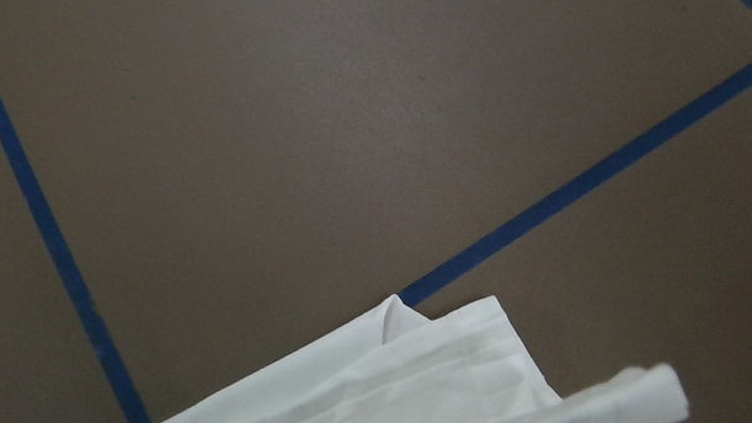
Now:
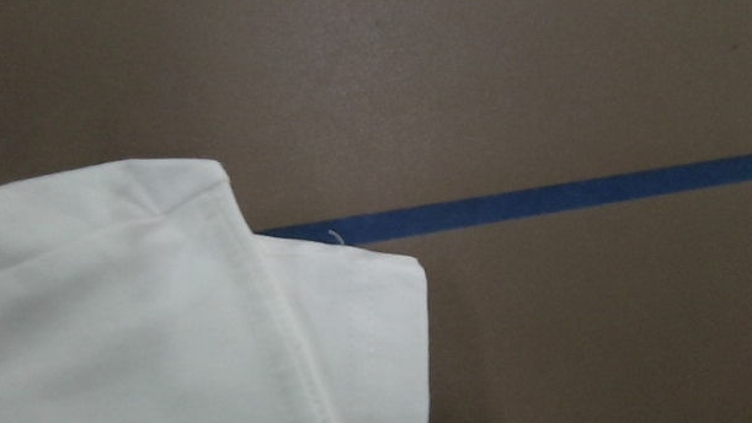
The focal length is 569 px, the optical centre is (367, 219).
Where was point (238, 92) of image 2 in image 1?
[377, 193]
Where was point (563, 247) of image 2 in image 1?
[624, 199]
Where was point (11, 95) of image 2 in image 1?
[252, 253]
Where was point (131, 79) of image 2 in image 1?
[312, 213]
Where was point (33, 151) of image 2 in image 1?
[282, 281]
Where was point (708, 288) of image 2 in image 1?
[735, 184]
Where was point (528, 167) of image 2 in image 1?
[579, 157]
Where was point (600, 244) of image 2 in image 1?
[648, 186]
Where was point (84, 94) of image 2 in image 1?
[291, 234]
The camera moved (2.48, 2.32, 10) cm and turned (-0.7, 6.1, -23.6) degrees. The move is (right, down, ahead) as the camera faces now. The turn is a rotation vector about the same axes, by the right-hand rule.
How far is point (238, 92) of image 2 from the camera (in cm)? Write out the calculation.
Match in image 1: (377, 193)
Lens distortion: small
With the camera's turn undone = (377, 193) rotated by (0.7, -6.1, 23.6) degrees = (329, 180)
Disparity in x = 329 - 238 = 91 px
Pixels from centre = 329 - 367 = -38 px
Depth = (focal length * move right - pixels from centre * move ahead) / disparity = (569 * 2.48 - (-38) * 10) / 91 = (1411.12 - (-380)) / 91 = 1791.12 / 91 = 19.7 cm
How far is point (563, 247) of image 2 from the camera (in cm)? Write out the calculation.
Match in image 1: (624, 199)
Lens distortion: small
With the camera's turn undone = (624, 199) rotated by (0.7, -6.1, 23.6) degrees = (544, 282)
Disparity in y = 282 - 247 = 35 px
Pixels from centre = 282 - 219 = 63 px
Depth = (focal length * move down - pixels from centre * move ahead) / disparity = (569 * 2.32 - 63 * 10) / 35 = (1320.08 - 630) / 35 = 690.08 / 35 = 19.7 cm
